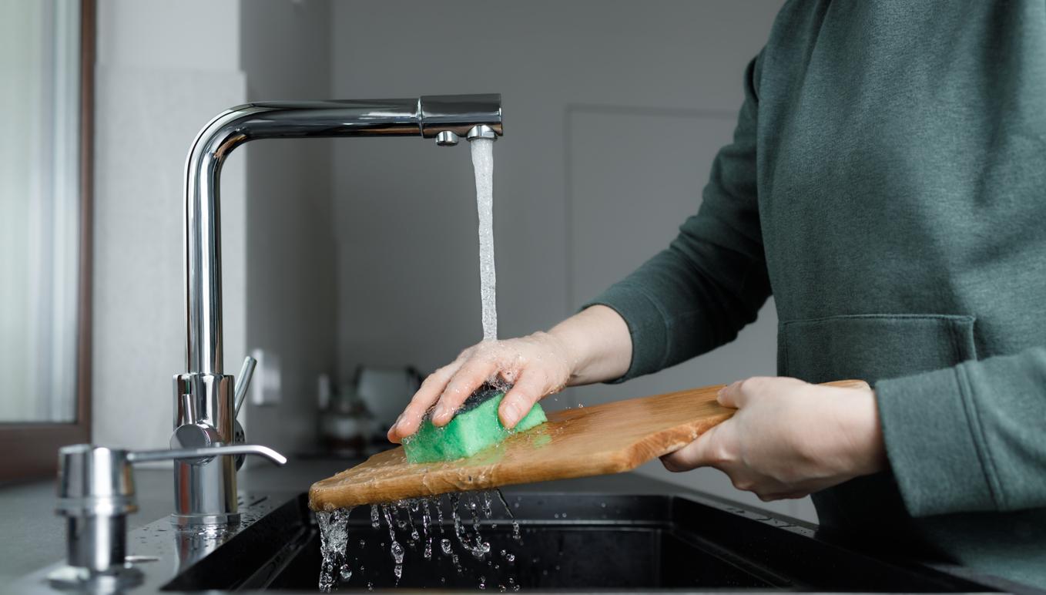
**Question:** How far away from the viewer does the green sponge located at x=467, y=429 sit, in cm?
**Answer:** 86.5 centimetres

**Question:** Looking at this picture, how long is the chrome faucet located at x=205, y=261, in cm?
**Answer:** 30.1 centimetres

**Question:** Please tell me how long the green sponge located at x=467, y=429 is. (Unit: cm)
**Answer:** 9.0 centimetres

**Question:** From where this photo was taken, how far away is the chrome faucet located at x=205, y=261, in cm?
**Answer:** 91.7 centimetres

**Question:** how far away is the green sponge located at x=467, y=429 from the chrome faucet located at x=205, y=261
(Unit: cm)
**Answer:** 21.2 centimetres

